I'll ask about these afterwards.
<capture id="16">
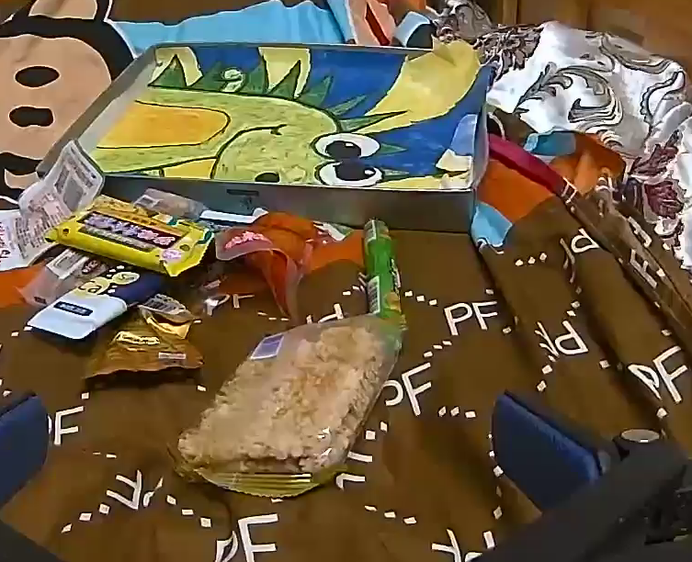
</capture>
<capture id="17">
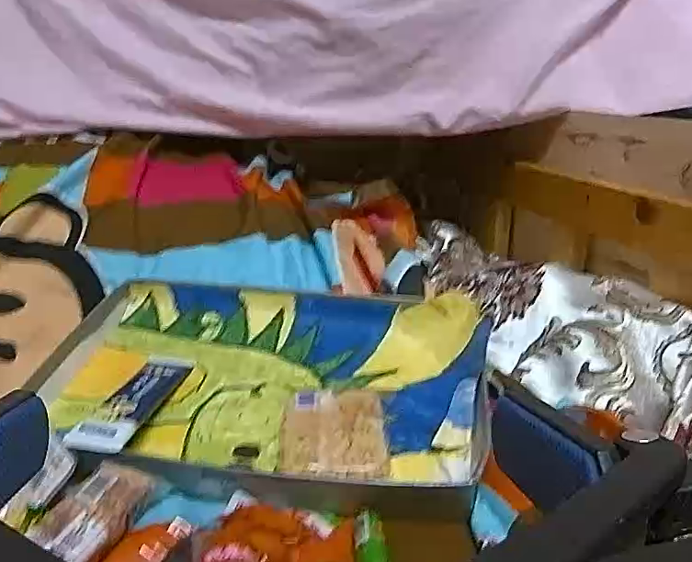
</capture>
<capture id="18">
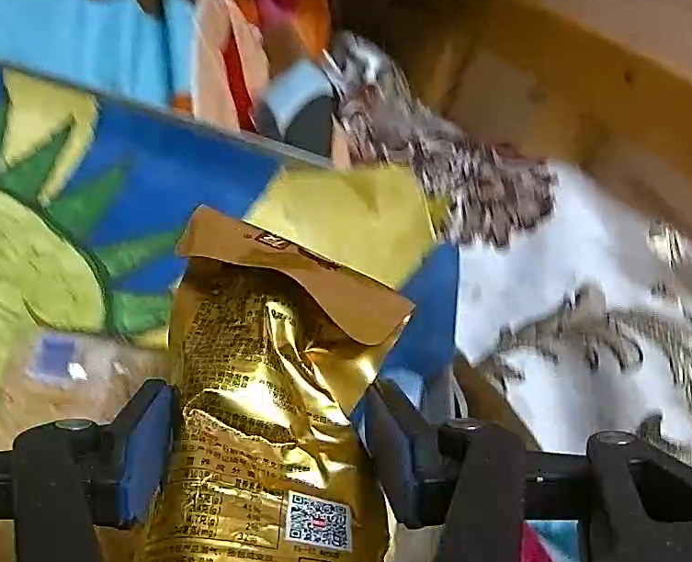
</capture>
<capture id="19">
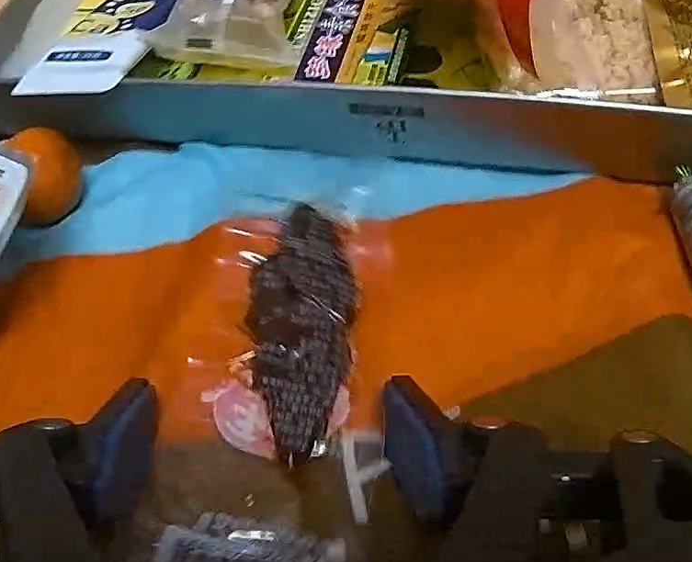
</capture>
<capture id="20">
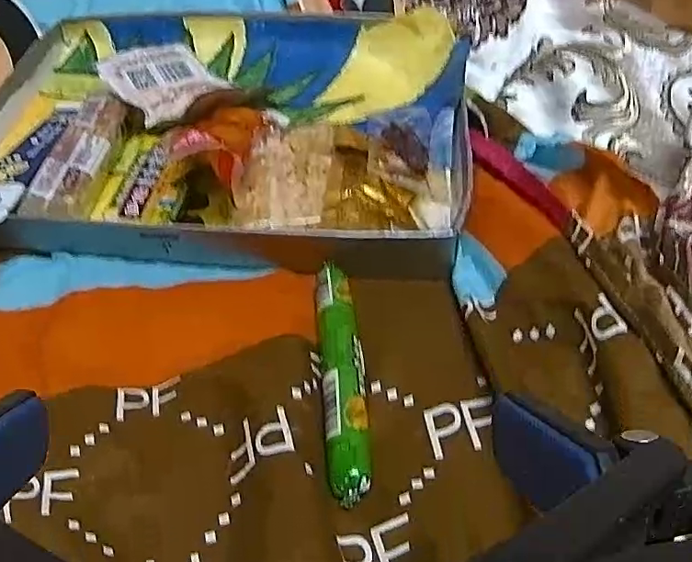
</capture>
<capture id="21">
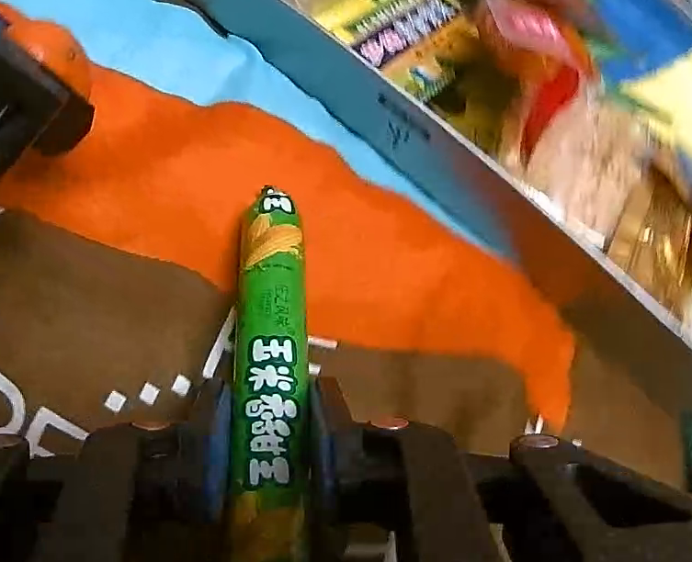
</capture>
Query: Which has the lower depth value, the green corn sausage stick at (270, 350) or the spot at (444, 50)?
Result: the green corn sausage stick at (270, 350)
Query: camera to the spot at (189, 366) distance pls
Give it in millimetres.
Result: 166 millimeters
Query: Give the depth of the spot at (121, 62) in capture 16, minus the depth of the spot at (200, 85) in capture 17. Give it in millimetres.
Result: -122 millimeters
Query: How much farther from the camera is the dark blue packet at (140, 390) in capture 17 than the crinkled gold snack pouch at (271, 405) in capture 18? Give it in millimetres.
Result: 402 millimeters
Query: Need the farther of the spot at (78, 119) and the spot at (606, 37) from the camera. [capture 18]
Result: the spot at (606, 37)
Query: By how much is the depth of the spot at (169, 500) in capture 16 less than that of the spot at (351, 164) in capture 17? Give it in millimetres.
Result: 663 millimeters
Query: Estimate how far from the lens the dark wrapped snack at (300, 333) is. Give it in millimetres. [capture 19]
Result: 168 millimeters
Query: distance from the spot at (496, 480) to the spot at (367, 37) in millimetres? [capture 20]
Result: 390 millimeters
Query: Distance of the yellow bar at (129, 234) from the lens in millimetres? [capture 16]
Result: 410 millimeters
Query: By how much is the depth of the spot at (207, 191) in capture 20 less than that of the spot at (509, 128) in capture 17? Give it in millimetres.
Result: 441 millimeters
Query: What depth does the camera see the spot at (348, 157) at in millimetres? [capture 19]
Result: 228 millimeters
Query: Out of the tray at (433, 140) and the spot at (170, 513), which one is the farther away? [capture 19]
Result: the tray at (433, 140)
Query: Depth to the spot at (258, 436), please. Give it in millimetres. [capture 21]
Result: 131 millimeters
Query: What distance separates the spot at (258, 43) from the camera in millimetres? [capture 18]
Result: 466 millimeters
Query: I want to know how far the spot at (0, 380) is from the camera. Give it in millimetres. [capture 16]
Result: 325 millimeters
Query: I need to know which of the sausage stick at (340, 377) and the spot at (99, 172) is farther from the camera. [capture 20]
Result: the spot at (99, 172)
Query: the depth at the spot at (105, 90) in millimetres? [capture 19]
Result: 221 millimeters
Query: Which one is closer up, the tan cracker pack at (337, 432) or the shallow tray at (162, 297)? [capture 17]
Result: the tan cracker pack
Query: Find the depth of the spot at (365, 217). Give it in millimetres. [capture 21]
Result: 221 millimeters
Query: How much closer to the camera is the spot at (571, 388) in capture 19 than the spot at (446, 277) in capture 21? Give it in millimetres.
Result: 70 millimeters
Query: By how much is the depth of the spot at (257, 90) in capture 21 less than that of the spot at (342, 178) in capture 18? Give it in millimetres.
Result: 90 millimeters
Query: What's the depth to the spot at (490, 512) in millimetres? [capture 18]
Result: 77 millimeters
